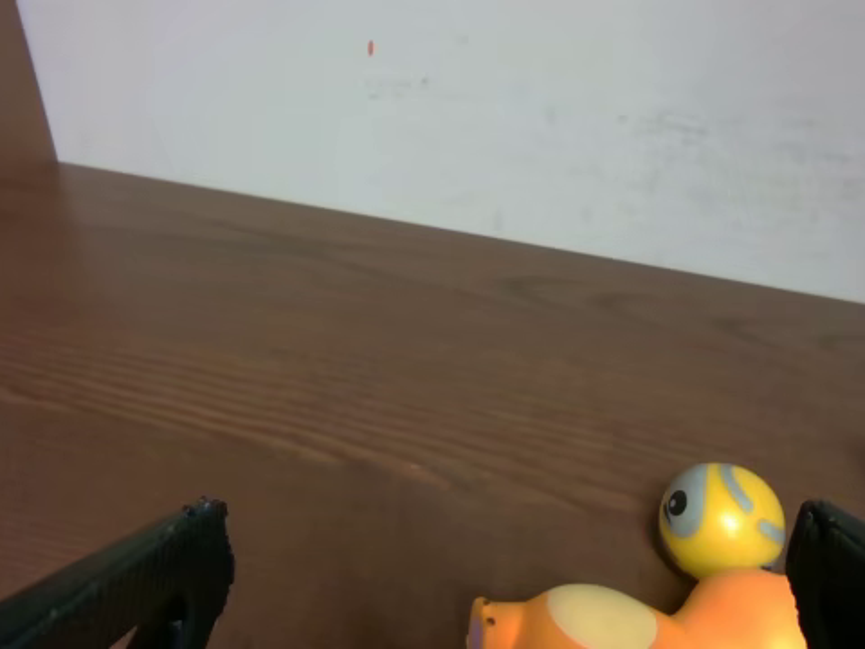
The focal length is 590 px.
Viewed upside down, would the orange toy look lower in the photo than the ball?
No.
To bring the ball to the middle of the view, should the image content be dragged right or left?
Left.
With pixel columns counted from the left edge, is the centre column minus the ball's column positive or negative?
Negative.
Reading the photo row by row from the bottom, which of the ball or the orange toy would you reach first?
The orange toy.
